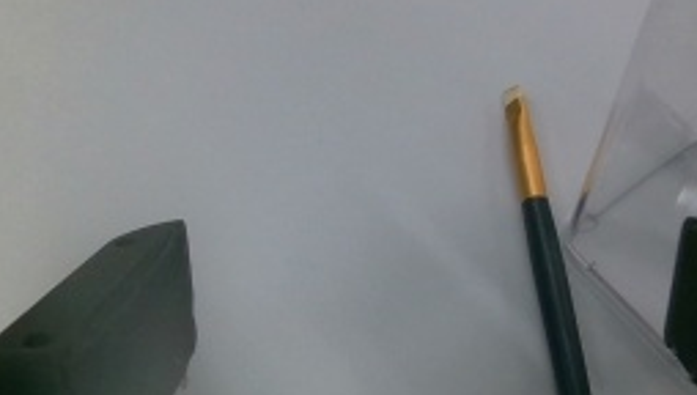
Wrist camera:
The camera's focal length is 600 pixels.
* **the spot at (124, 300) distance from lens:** 78 mm
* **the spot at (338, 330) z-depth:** 154 mm
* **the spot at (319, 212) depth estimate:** 173 mm
